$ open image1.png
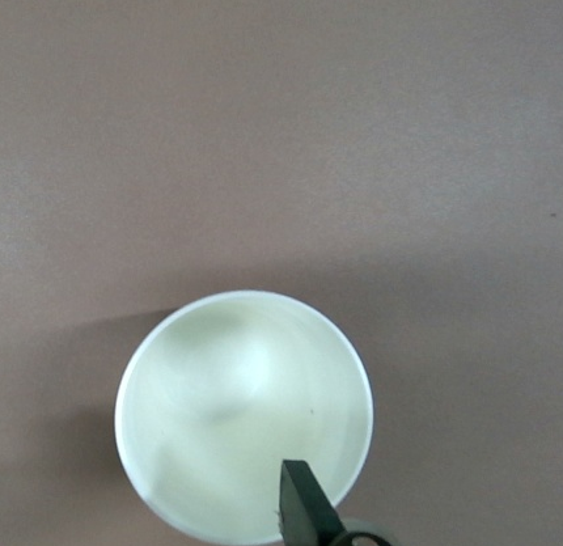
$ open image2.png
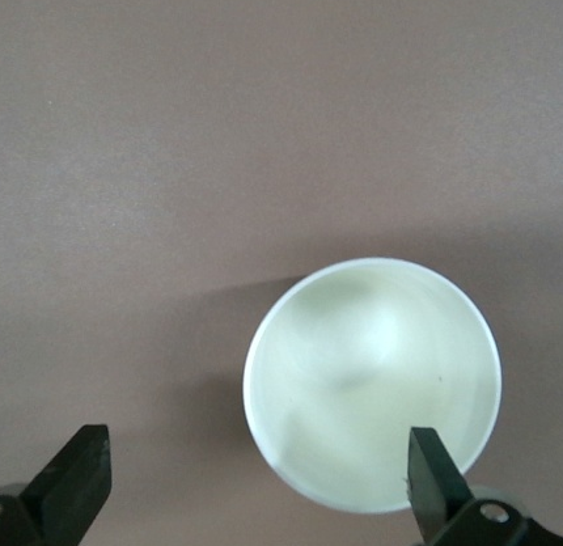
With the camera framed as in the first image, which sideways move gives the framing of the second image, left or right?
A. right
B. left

B

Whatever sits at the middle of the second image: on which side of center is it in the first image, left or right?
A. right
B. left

B

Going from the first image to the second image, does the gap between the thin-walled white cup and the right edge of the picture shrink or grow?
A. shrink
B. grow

A

